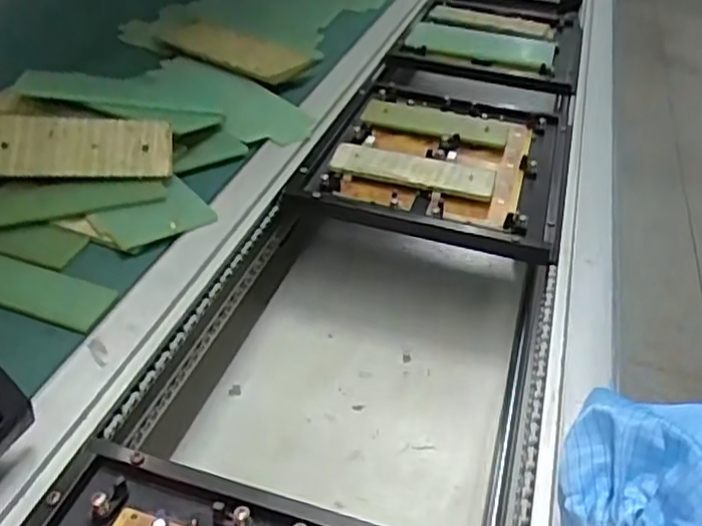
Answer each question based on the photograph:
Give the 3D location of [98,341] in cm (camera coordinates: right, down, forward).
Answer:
(-15.9, 5.0, 43.5)

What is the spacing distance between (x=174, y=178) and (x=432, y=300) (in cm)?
27.3

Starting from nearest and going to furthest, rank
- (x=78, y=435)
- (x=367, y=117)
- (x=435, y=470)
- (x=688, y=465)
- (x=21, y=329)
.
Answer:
(x=688, y=465) → (x=78, y=435) → (x=21, y=329) → (x=435, y=470) → (x=367, y=117)

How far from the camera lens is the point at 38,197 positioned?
1.719 feet

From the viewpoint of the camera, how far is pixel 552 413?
16.35 inches

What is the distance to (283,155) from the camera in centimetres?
64.3

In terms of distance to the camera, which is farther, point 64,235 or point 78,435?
point 64,235

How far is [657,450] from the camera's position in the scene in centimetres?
27.4

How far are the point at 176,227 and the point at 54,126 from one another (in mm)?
128

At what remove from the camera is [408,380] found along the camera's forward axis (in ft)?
1.90

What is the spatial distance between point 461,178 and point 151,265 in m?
0.27

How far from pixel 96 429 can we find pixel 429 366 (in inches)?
11.34

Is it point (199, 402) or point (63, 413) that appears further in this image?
point (199, 402)

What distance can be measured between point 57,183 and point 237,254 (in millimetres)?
151

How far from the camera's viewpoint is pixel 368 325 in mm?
628

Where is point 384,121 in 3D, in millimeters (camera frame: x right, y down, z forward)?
(33, -140, 686)

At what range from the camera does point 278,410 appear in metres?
0.55

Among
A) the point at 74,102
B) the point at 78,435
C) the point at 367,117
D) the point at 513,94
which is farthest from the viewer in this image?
the point at 513,94

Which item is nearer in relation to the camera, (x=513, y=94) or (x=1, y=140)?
(x=1, y=140)

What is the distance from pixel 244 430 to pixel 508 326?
0.26 meters

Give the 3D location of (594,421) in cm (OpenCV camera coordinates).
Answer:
(10.7, 6.9, 30.4)

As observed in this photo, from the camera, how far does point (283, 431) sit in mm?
532

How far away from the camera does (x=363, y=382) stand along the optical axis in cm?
57.7
